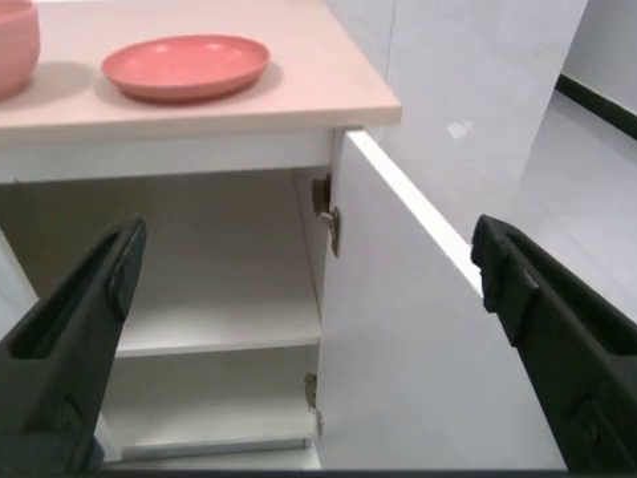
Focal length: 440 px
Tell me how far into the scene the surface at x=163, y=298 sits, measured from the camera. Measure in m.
0.673 m.
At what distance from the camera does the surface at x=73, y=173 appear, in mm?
394 mm.
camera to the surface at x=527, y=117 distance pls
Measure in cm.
112.9 cm.
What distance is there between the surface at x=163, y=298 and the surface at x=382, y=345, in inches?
16.2 in.
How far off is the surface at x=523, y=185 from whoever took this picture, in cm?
164.3 cm.
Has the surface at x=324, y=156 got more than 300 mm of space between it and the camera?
Yes.
